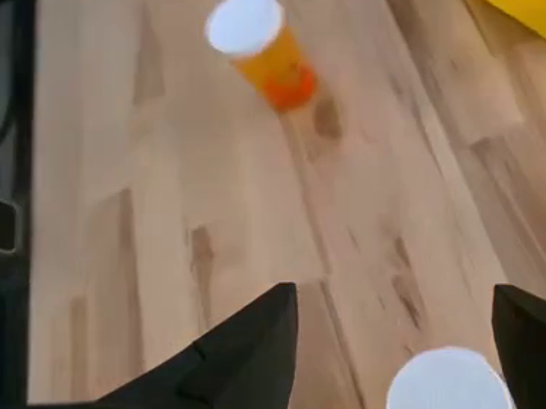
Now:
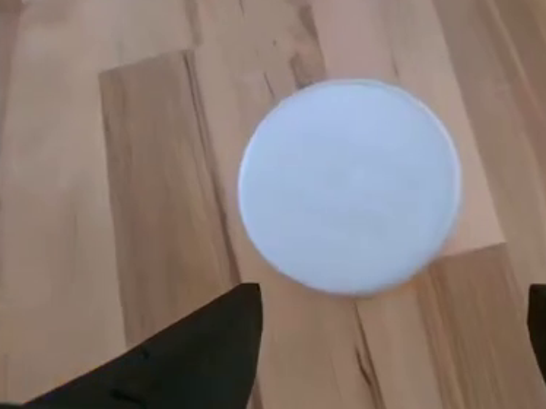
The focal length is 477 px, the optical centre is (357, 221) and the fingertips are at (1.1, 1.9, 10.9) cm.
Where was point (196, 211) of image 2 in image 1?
[342, 394]
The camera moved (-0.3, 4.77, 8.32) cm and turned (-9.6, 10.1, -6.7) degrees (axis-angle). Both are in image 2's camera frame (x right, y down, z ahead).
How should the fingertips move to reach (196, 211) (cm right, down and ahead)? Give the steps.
Match in image 1: (342, 394)
Lens distortion: small
Corrected for the turn = (342, 394) rotated by (9.6, -10.1, 6.7) degrees = (244, 303)
Disparity in y = 303 - 211 = 92 px
Pixels from centre = 303 - 221 = 82 px
Depth = (focal length * move down - pixels from centre * move ahead) / disparity = (477 * 4.77 - 82 * 8.32) / 92 = (2275.29 - 682.24) / 92 = 1593.05 / 92 = 17.3 cm
Right of the camera = (x - centre x) * depth / focal length = (196 - 357) * 17.3 / 477 = -5.8 cm
Down from the camera = (y - centre y) * depth / focal length = (211 - 221) * 17.3 / 477 = -0.4 cm
Offset = (right, down, depth) - fingertips = (-5.8, -0.4, 17.3) - (1.1, 1.9, 10.9) = (-6.9, -2.3, 6.4) cm
Between the fingers? no
